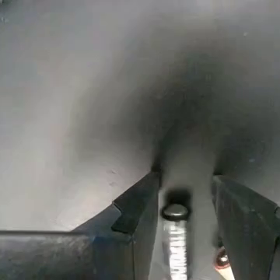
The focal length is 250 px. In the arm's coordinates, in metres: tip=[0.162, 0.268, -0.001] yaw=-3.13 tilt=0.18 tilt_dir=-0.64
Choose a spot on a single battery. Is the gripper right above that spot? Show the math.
Single battery: pixel (176, 234)
Spot straight below the gripper: (187, 186)
Error right in the picture ≈ -0.003 m
Error up in the picture ≈ -0.020 m
Picture right, in the arm's axes = (cos(yaw), sin(yaw)) = (cos(-3.13), sin(-3.13)) = (-1.000, -0.012)
Picture up, in the arm's axes = (-sin(yaw), cos(yaw)) = (0.012, -1.000)
Move = error right × picture right + error up × picture up = -0.003 × (-1.000, -0.012) + (-0.020) × (0.012, -1.000) = (0.003, 0.020) m
New position = tip + move = (0.162, 0.268) + (0.003, 0.020) = (0.165, 0.288) m
Length of the move = √(0.003² + 0.020²) = 0.02022 m
Lined up (within 0.02 m)? 0.02022 ≥ 0.02, so no
